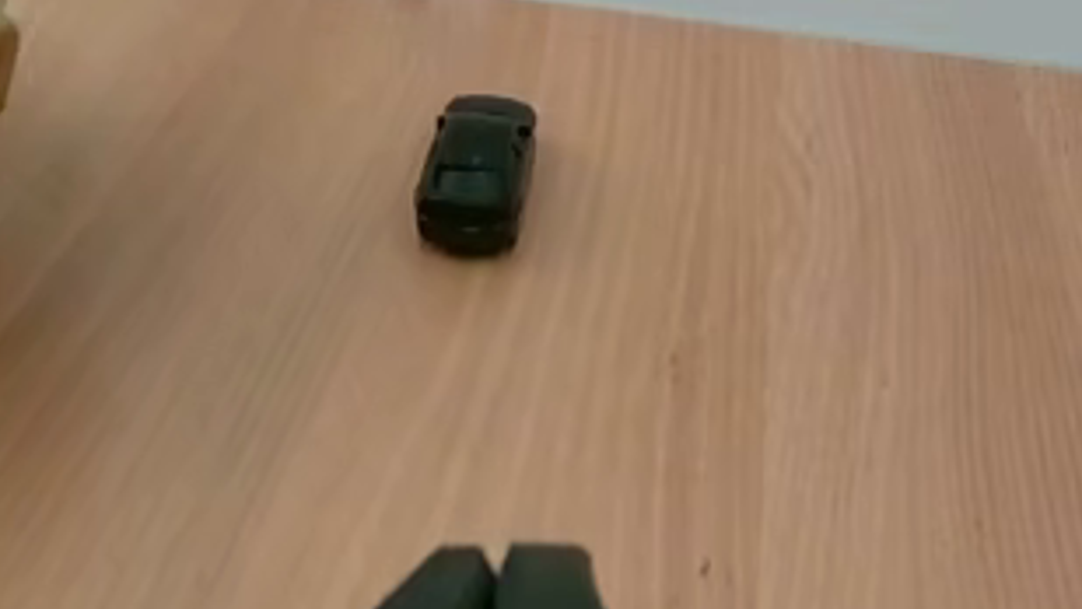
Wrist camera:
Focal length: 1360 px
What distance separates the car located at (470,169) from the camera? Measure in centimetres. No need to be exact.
36 cm from the camera.
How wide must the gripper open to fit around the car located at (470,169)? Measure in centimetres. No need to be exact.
The car located at (470,169): about 3 cm.
